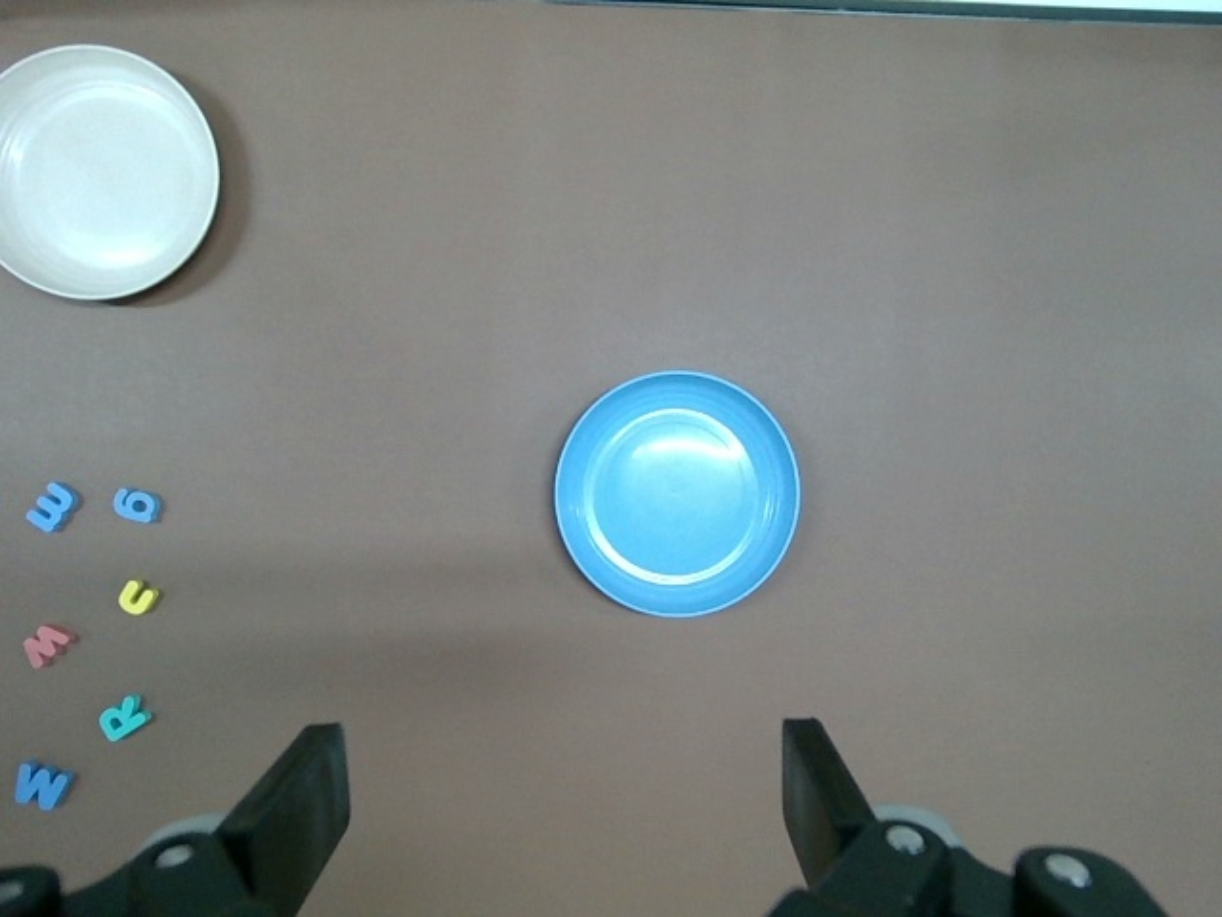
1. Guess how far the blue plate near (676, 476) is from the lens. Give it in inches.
24.1 inches
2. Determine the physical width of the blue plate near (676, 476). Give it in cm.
19.6 centimetres
